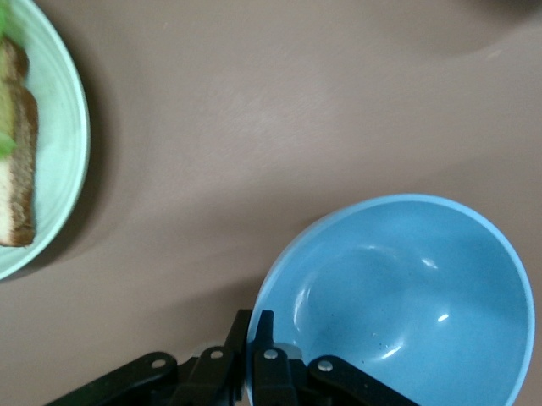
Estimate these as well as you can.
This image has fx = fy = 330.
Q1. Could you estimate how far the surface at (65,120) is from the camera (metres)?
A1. 0.203 metres

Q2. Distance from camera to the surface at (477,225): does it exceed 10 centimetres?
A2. Yep

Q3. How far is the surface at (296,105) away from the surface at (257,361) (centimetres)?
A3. 15.6 centimetres

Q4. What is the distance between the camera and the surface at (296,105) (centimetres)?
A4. 21.2 centimetres

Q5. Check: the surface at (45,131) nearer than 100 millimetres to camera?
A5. Nope

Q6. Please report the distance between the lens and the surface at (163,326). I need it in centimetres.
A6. 22.7 centimetres

